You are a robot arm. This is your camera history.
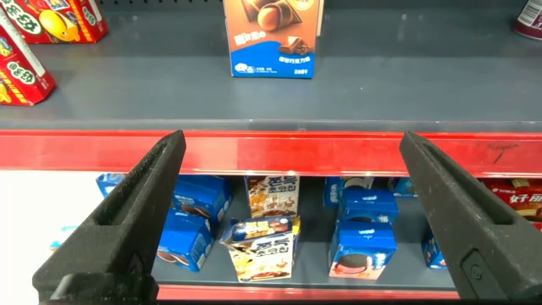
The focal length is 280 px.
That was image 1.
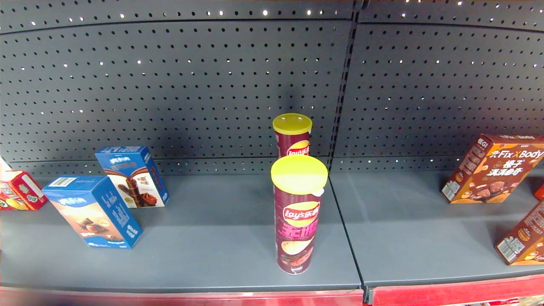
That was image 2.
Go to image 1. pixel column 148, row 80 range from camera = 28.2 cm
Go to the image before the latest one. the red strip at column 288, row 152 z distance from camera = 23.7 cm
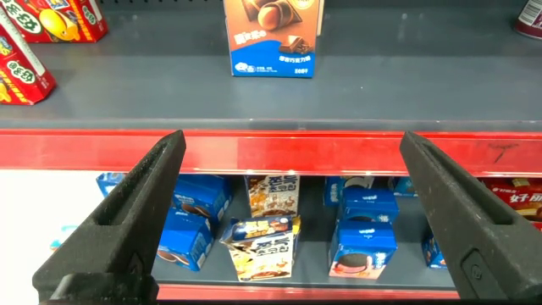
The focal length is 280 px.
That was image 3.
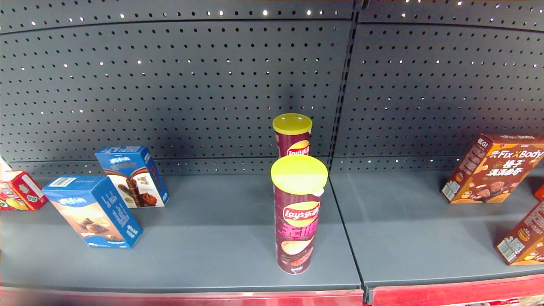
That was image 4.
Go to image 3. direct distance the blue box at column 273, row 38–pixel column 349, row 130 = 11.1 cm
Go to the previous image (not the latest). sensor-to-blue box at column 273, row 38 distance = 25.5 cm
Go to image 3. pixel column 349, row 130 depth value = 23.4 cm
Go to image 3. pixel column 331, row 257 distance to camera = 50.5 cm
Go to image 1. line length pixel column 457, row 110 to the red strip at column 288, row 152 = 15.8 cm
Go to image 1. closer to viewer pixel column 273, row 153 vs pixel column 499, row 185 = pixel column 273, row 153
